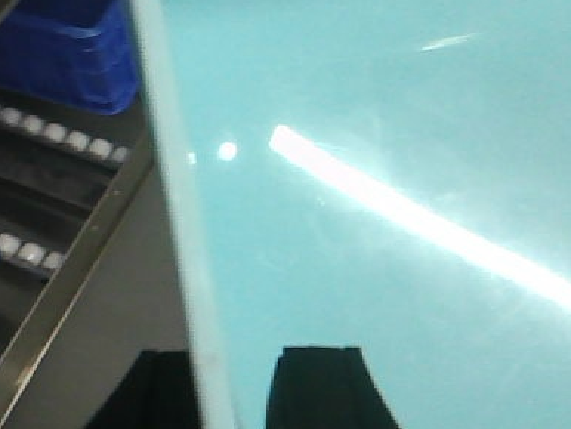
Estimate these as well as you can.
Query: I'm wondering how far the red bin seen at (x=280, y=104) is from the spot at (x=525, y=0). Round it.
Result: I can't see the red bin here.
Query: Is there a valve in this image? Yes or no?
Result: no
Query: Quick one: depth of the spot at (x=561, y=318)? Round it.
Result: It's 0.20 m away.
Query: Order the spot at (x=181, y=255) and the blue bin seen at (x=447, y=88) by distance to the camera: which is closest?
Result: The spot at (x=181, y=255) is nearer.
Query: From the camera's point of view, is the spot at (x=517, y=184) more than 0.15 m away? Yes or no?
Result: yes
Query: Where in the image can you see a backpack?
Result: I can't spot any backpack.
